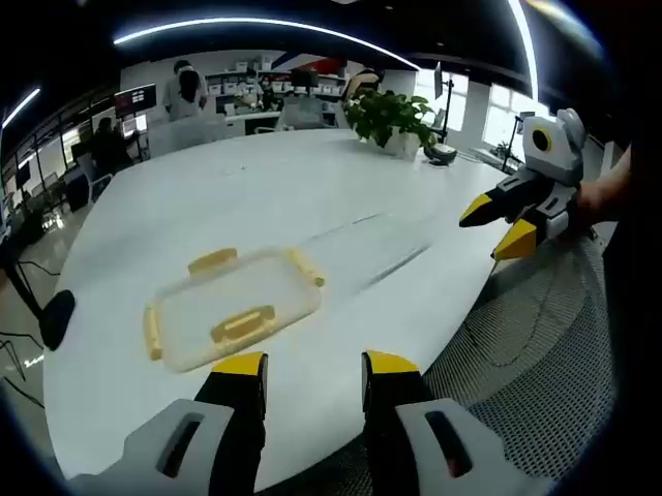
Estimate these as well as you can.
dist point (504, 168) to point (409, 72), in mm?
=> 4441 mm
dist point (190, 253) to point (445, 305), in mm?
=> 339 mm
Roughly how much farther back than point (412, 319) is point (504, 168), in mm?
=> 1838 mm
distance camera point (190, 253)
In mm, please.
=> 266 mm
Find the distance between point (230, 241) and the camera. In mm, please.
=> 295 mm
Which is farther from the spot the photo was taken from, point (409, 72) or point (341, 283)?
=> point (409, 72)
